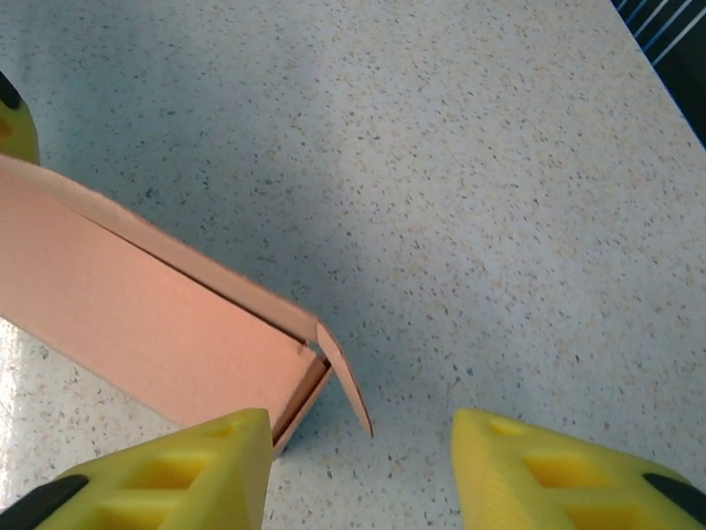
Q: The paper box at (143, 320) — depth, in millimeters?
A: 134mm
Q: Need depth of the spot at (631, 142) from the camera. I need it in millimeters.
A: 338mm
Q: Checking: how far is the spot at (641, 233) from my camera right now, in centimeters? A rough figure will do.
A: 30cm
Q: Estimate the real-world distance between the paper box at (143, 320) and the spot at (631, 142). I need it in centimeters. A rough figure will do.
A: 37cm
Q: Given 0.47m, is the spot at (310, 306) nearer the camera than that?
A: yes
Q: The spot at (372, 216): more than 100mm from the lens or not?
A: yes
